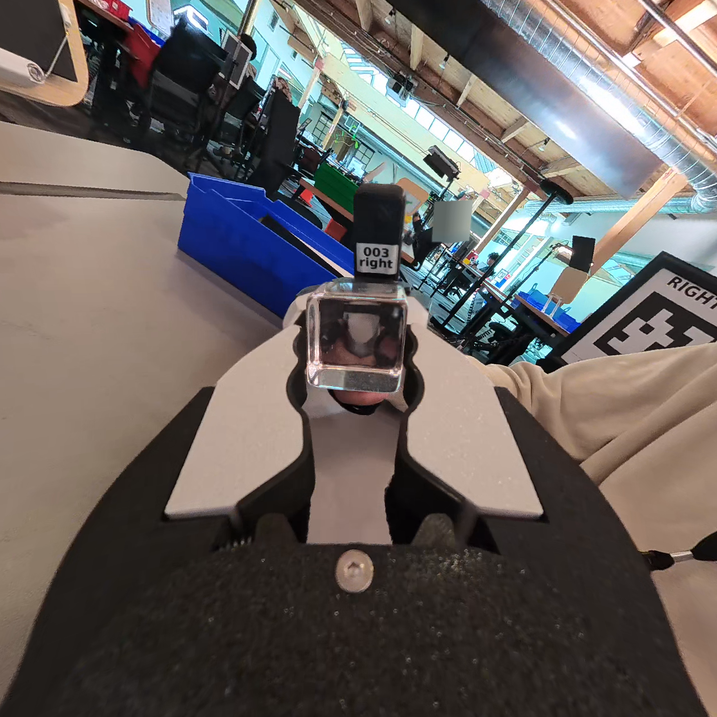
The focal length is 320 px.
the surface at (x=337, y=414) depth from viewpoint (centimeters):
37
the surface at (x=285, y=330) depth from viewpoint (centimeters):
12
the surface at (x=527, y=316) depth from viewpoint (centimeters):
264
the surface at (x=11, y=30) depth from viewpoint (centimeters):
25
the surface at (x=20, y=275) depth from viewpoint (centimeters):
26
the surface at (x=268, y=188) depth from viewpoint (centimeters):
198
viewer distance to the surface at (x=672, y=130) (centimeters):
286
